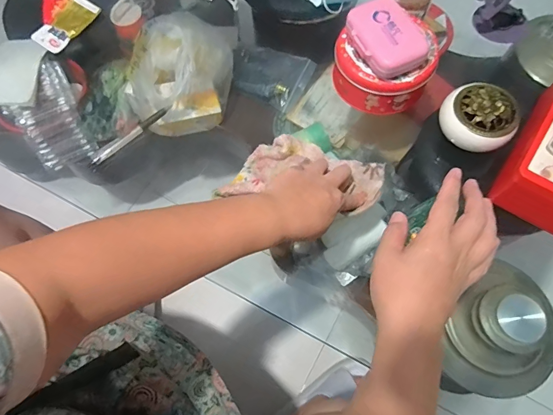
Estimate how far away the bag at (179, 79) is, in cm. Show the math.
Edge pixels: (176, 11), (176, 136)
Actual size across the view ~ 23.0 cm
Apparent size = 136 - 11 = 125 px
Focal length ~ 370 px
Depth = focal length * actual size / apparent size = 370 * 23.0 / 125 = 68.1 cm
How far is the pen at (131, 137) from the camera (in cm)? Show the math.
Edge pixels: (90, 163), (171, 105)
Actual size across the view ~ 14.0 cm
Apparent size = sqrt((171 - 90)**2 + (163 - 105)**2) = 100 px
Depth = focal length * actual size / apparent size = 370 * 14.0 / 100 = 51.8 cm
